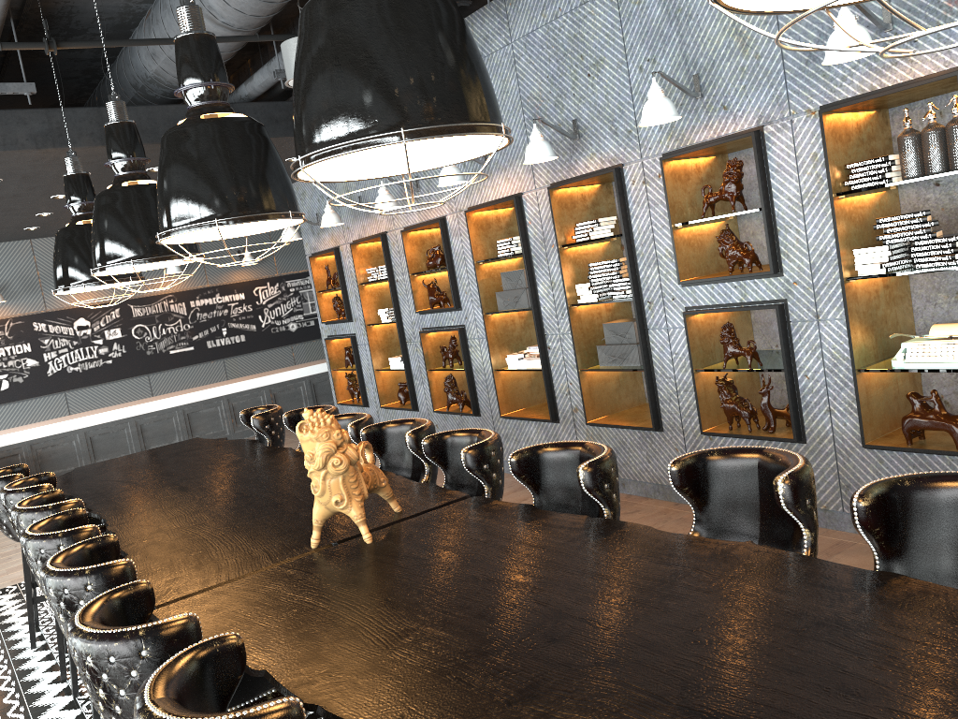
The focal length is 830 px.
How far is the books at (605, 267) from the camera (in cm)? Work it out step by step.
Edge pixels: (588, 268), (627, 268)
True size ≈ 28.5 cm
Size in pixels = 627 − 588 = 39 px
Depth = focal length × true size / size in pixels = 830 × 28.5 / 39 = 606.5 cm
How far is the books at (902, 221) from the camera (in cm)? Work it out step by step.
Edge pixels: (874, 225), (930, 216)
True size ≈ 29.1 cm
Size in pixels = √((930 − 874)² + (225 − 216)²) = 57 px
Depth = focal length × true size / size in pixels = 830 × 29.1 / 57 = 423.7 cm
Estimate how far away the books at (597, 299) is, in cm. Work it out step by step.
Edge pixels: (577, 301), (613, 299)
True size ≈ 26.6 cm
Size in pixels = √((613 − 577)² + (301 − 299)²) = 36 px
Depth = focal length × true size / size in pixels = 830 × 26.6 / 36 = 613.3 cm
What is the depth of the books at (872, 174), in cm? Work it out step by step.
Edge pixels: (848, 177), (900, 173)
True size ≈ 27.2 cm
Size in pixels = √((900 − 848)² + (177 − 173)²) = 52 px
Depth = focal length × true size / size in pixels = 830 × 27.2 / 52 = 434.2 cm
